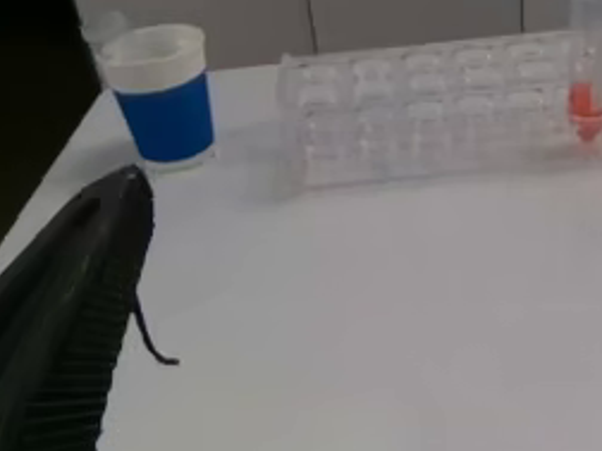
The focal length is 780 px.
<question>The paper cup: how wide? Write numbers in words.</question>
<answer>sixty-two millimetres</answer>
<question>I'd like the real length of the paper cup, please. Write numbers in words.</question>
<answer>one hundred seven millimetres</answer>
